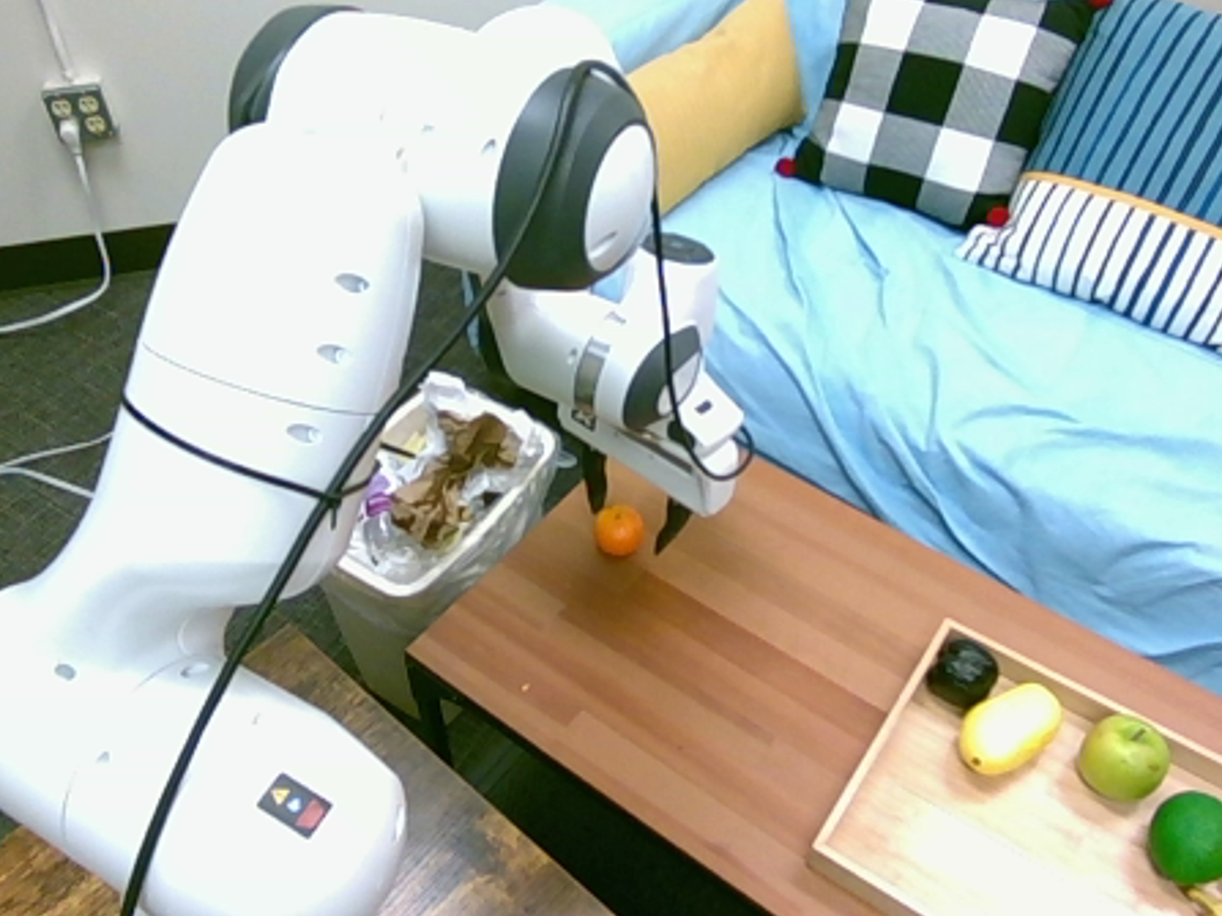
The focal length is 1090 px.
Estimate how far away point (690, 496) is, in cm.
104.9
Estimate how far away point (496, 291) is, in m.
0.833
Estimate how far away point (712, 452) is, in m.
1.008
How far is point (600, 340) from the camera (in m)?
0.886
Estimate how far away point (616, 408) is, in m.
0.895
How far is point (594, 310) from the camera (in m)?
0.903
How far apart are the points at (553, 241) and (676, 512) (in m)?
0.616
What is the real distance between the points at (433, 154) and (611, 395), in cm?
40.7
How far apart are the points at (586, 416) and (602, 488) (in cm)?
9.2
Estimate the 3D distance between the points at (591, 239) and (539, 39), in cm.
16.2
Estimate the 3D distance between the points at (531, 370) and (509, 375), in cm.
2.7
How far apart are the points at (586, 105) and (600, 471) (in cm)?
66.9
